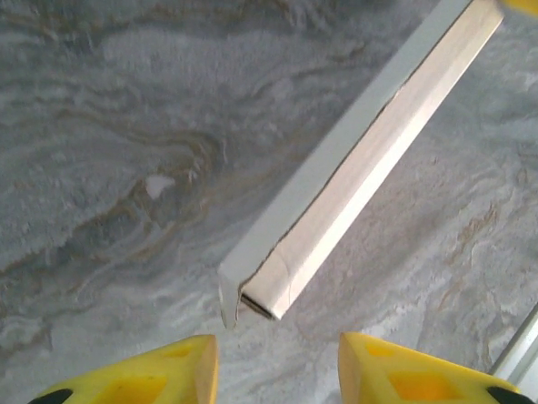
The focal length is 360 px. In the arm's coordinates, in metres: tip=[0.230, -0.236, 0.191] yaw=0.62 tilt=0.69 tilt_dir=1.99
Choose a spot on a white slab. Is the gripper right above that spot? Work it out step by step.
White slab: at (273, 261)
Going straight down, the gripper lands at: (238, 319)
Gap right in the picture ≈ 0.005 m
Gap up in the picture ≈ 0.028 m
Picture right, in the arm's axes = (cos(yaw), sin(yaw)) = (cos(0.62), sin(0.62)) = (0.814, 0.581)
Picture up, in the arm's axes = (-sin(yaw), cos(yaw)) = (-0.581, 0.814)
Move = gap right × picture right + gap up × picture up = 0.005 × (0.814, 0.581) + 0.028 × (-0.581, 0.814) = (-0.012, 0.026) m
Goal = tip + move = (0.230, -0.236) + (-0.012, 0.026) = (0.218, -0.210) m
Distance to move = √((-0.012)² + 0.026²) = 0.029 m
Lined up (within 0.02 m)? 0.029 ≥ 0.02, so no
